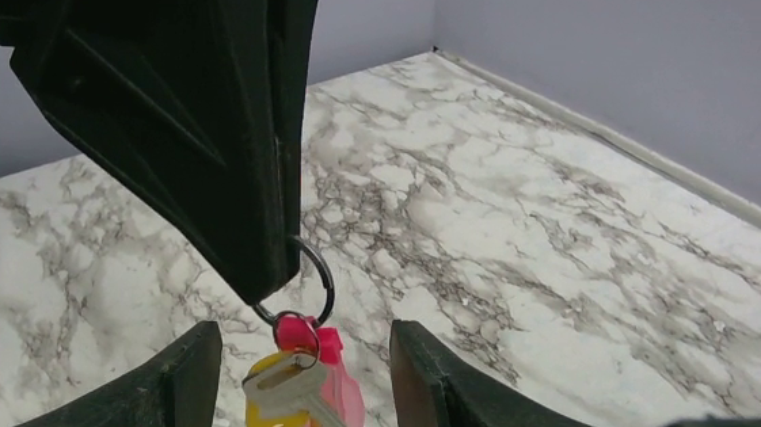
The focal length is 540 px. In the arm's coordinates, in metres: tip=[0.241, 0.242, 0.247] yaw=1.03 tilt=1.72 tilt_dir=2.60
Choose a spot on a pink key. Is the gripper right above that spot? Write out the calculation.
Pink key: pixel (341, 391)
Going straight down, the gripper lands at: (305, 332)
Offset right in the image ~ 0.009 m
Offset up in the image ~ -0.005 m
Image right, in the arm's axes = (cos(yaw), sin(yaw)) = (cos(1.03), sin(1.03)) = (0.515, 0.857)
Image up, in the arm's axes = (-sin(yaw), cos(yaw)) = (-0.857, 0.515)
Move = offset right * image right + offset up * image up = 0.009 * (0.515, 0.857) + (-0.005) * (-0.857, 0.515) = (0.009, 0.005) m
Target = tip + move = (0.241, 0.242) + (0.009, 0.005) = (0.250, 0.247) m
Length of the move = sqrt(0.009**2 + 0.005**2) = 0.010 m
Lined up (within 0.02 m)? 0.010 < 0.02, so yes
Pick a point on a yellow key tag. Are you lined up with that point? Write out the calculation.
Yellow key tag: pixel (292, 420)
Going straight down, the gripper lands at: (305, 332)
Offset right in the image ~ -0.006 m
Offset up in the image ~ -0.011 m
Image right, in the arm's axes = (cos(yaw), sin(yaw)) = (cos(1.03), sin(1.03)) = (0.515, 0.857)
Image up, in the arm's axes = (-sin(yaw), cos(yaw)) = (-0.857, 0.515)
Move = offset right * image right + offset up * image up = -0.006 * (0.515, 0.857) + (-0.011) * (-0.857, 0.515) = (0.006, -0.011) m
Target = tip + move = (0.241, 0.242) + (0.006, -0.011) = (0.247, 0.231) m
Length of the move = sqrt(0.006**2 + (-0.011)**2) = 0.013 m
Lined up (within 0.02 m)? 0.013 < 0.02, so yes
